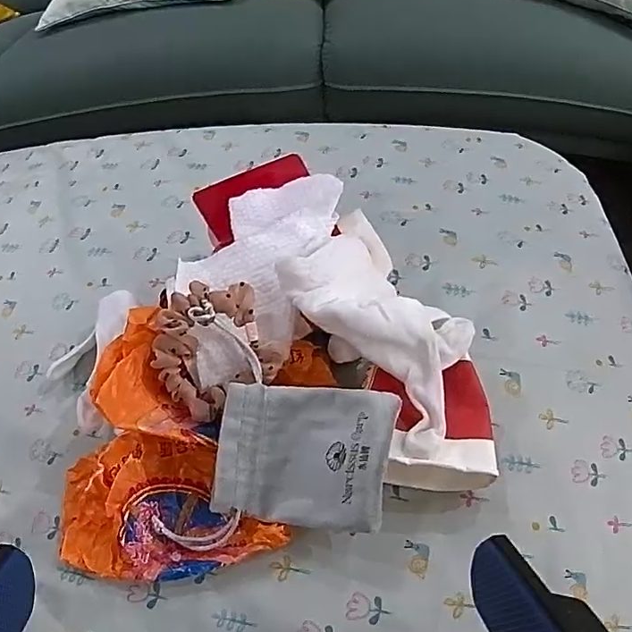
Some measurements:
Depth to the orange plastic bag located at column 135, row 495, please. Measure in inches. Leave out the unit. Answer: 11.4
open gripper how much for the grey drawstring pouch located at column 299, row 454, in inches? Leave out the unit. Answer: 3.4
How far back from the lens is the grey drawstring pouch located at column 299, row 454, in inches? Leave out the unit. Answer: 11.3
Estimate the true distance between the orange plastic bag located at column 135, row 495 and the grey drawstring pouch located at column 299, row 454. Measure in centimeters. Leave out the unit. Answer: 9.1
